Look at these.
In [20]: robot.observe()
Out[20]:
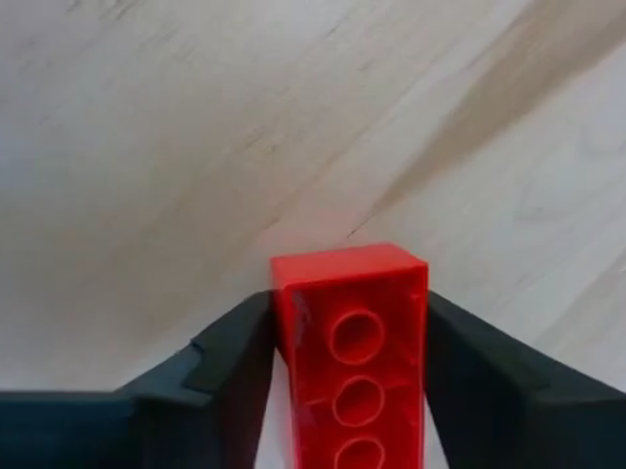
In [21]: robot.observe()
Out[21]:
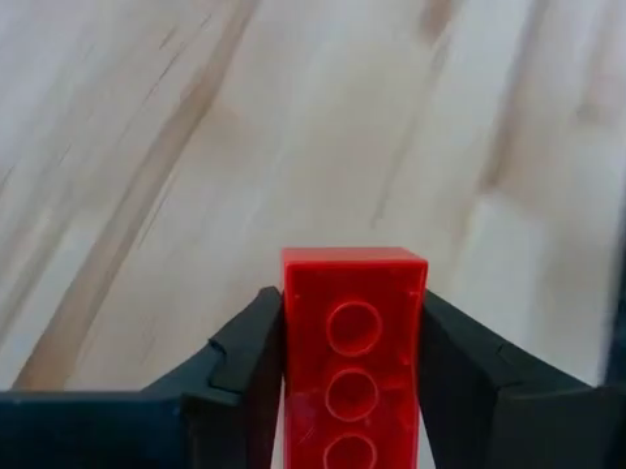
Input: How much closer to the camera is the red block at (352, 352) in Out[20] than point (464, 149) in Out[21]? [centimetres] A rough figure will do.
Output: 11 cm
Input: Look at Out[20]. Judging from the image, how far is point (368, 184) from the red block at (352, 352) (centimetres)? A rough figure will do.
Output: 4 cm
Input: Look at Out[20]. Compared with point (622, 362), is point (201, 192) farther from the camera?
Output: no
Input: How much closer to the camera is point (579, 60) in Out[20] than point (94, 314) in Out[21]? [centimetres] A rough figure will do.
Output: 3 cm
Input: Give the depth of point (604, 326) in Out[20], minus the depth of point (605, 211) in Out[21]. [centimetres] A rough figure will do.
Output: -9 cm
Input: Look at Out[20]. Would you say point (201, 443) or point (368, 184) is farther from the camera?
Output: point (368, 184)
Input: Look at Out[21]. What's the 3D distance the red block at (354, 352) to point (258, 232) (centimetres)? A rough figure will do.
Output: 8 cm
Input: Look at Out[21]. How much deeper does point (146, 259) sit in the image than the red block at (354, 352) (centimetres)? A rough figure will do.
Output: 5 cm
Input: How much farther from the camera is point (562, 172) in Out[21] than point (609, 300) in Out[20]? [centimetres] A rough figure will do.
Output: 9 cm
